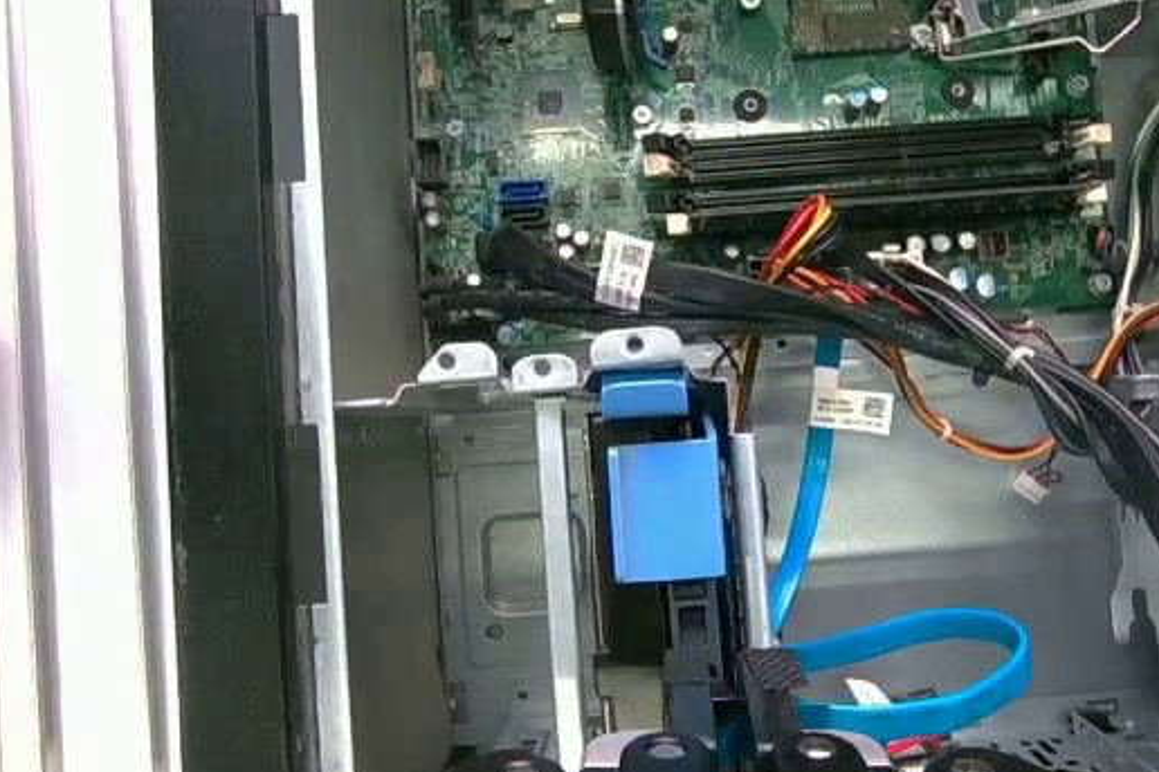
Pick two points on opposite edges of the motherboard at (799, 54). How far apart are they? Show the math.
True size ≈ 24.1 cm
Edge pixels: (412, 54), (1090, 54)
Apparent size = 1090 - 412 = 678 px
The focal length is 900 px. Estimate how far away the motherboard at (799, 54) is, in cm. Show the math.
Distance = focal length × true size / apparent size = 900 × 24.1 / 678 = 32.0 cm
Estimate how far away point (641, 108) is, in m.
0.315
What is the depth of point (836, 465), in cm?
32.5
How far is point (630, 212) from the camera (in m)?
0.314
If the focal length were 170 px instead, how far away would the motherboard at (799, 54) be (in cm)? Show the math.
Distance = focal length × true size / apparent size = 170 × 24.1 / 678 = 6.0 cm
